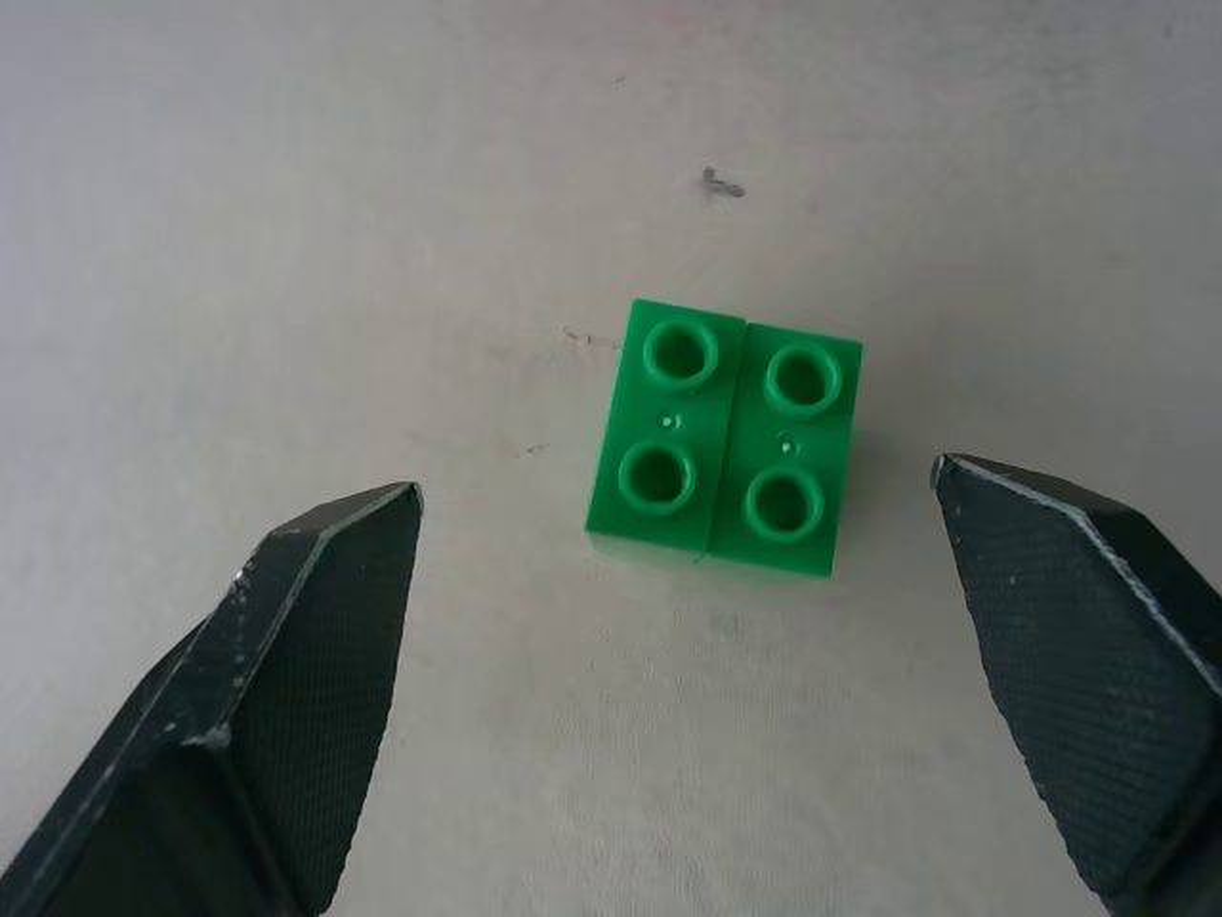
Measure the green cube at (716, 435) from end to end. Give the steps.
True size ≈ 3.2 cm
Opposite edges: (610, 414), (846, 461)
Apparent size = √((846 - 610)² + (461 - 414)²) = 241 px
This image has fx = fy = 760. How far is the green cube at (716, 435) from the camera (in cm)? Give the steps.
Depth = focal length · true size / apparent size = 760 · 3.2 / 241 = 10.1 cm
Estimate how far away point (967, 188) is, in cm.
13.6
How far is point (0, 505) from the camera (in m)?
0.126
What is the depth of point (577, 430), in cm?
12.8
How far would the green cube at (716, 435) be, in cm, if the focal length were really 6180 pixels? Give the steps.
Depth = focal length · true size / apparent size = 6180 · 3.2 / 241 = 82.1 cm
